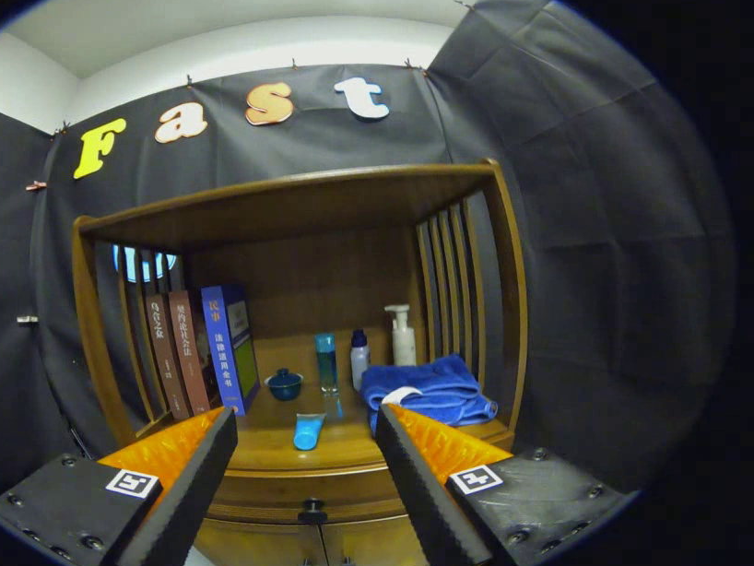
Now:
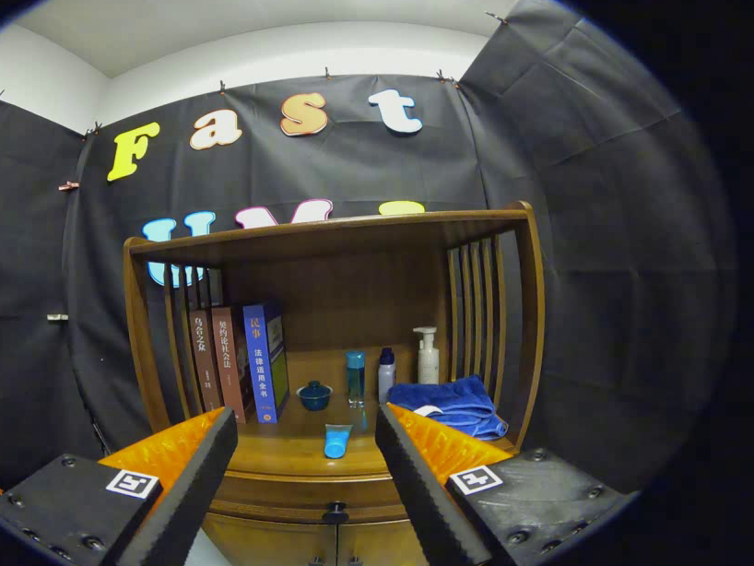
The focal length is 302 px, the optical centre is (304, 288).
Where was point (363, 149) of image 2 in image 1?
[329, 136]
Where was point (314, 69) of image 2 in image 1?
[282, 61]
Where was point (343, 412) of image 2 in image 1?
[316, 401]
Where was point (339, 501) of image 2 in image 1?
[316, 499]
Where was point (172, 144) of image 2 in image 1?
[138, 139]
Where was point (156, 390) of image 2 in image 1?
[110, 380]
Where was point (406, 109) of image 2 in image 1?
[373, 95]
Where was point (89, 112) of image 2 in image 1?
[59, 113]
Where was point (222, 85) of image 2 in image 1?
[189, 79]
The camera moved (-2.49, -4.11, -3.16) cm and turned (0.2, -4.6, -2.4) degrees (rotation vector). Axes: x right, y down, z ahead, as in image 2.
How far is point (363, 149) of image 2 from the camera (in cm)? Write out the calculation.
Same point in image 1: (329, 136)
Lens distortion: too large to triangulate
Estimated depth ~ 98.8 cm
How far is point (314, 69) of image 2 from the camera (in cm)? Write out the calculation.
Same point in image 1: (282, 61)
Lens distortion: too large to triangulate
Estimated depth ~ 106.3 cm
